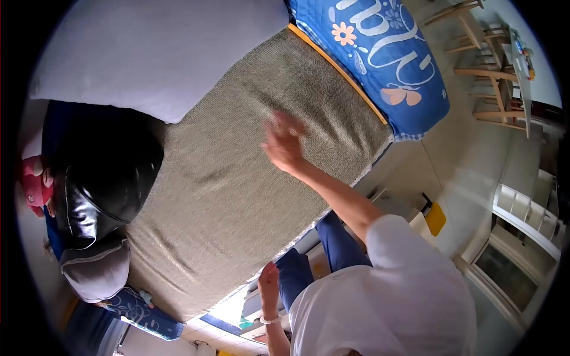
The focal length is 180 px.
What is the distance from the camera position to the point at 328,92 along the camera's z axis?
48.1 centimetres

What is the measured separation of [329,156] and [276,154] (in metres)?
0.174

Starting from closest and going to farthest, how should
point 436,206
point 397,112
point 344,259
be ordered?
point 397,112 → point 344,259 → point 436,206

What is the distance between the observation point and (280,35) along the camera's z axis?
0.419m

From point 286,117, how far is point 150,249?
78.9cm

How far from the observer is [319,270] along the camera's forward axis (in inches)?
47.59

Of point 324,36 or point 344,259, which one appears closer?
point 324,36

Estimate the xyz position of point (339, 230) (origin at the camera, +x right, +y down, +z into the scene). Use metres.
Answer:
(0.156, 0.176, 0.593)

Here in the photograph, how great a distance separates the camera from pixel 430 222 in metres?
1.023

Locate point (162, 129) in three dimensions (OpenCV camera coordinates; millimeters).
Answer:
(-427, -159, 463)

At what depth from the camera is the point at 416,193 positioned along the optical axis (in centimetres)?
122.3

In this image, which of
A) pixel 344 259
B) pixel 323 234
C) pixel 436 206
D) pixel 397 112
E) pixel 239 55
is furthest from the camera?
pixel 436 206

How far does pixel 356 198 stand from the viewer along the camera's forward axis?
35.4cm

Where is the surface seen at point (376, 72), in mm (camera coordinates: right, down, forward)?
(218, -283, 387)

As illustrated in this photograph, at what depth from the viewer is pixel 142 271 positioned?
2.002 ft

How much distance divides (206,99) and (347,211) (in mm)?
492

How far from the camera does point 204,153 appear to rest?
50.8 centimetres

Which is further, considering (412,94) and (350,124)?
(350,124)

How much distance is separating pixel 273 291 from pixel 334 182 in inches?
12.77

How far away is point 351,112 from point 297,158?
0.237m

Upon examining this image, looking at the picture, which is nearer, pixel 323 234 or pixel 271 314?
pixel 271 314

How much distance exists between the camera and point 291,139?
46.1 cm

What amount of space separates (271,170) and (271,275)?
11.87 inches
